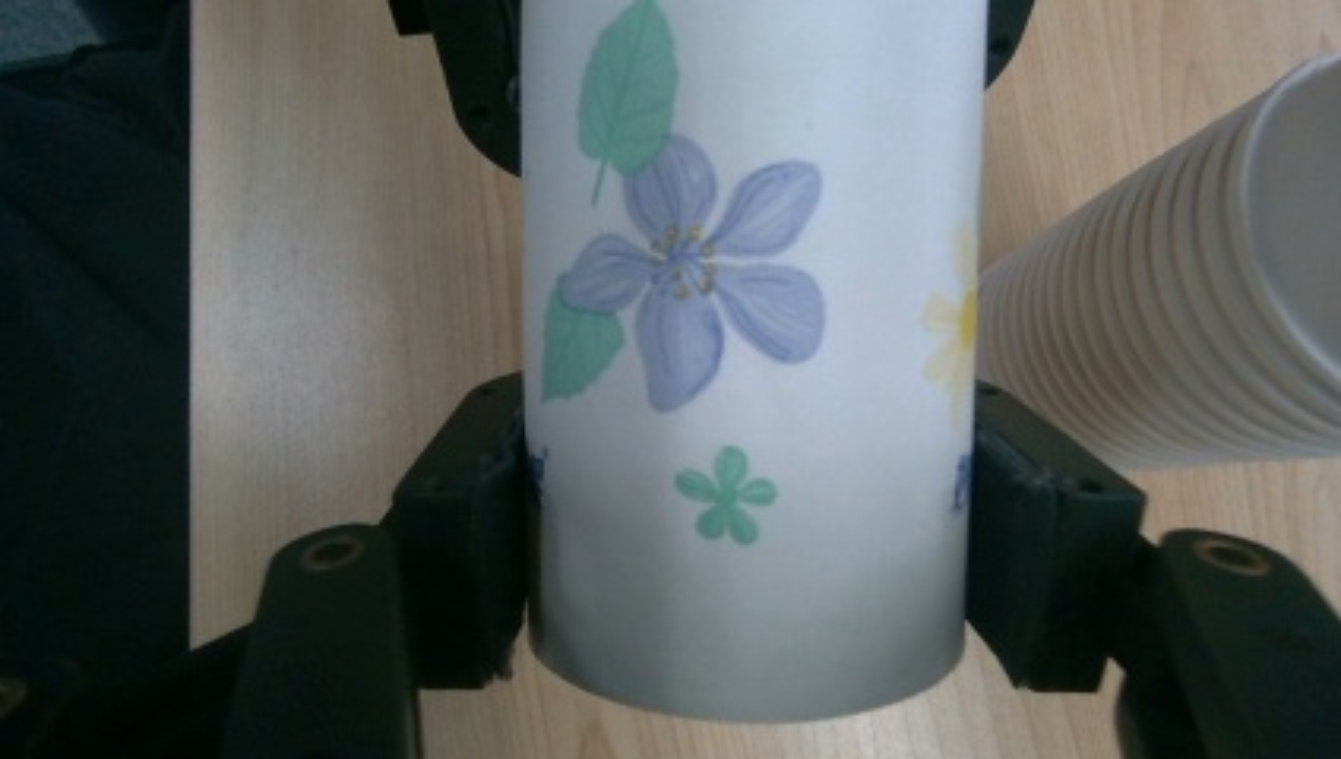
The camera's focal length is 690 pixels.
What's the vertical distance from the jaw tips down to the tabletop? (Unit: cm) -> 8.7 cm
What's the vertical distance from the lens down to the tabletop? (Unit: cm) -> 19.7 cm
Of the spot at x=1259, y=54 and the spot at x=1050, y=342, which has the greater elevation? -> the spot at x=1050, y=342
